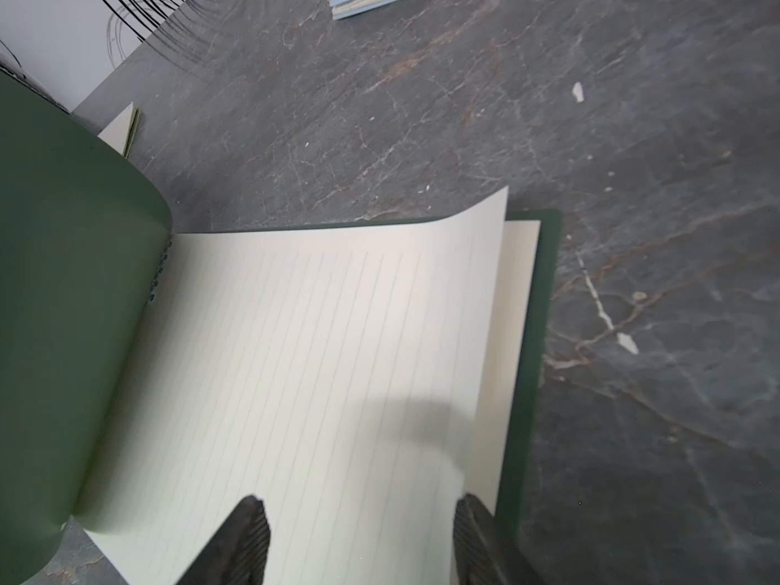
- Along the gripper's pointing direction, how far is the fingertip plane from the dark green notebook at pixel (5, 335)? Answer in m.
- 0.073 meters
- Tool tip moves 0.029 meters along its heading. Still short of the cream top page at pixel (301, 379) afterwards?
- Yep
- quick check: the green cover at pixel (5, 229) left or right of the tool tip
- Left
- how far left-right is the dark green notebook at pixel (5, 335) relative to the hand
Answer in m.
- Left by 0.153 meters
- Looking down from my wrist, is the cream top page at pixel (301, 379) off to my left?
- Yep
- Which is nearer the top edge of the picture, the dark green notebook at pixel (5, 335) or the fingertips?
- The dark green notebook at pixel (5, 335)
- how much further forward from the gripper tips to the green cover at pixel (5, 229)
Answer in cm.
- 8.7 centimeters
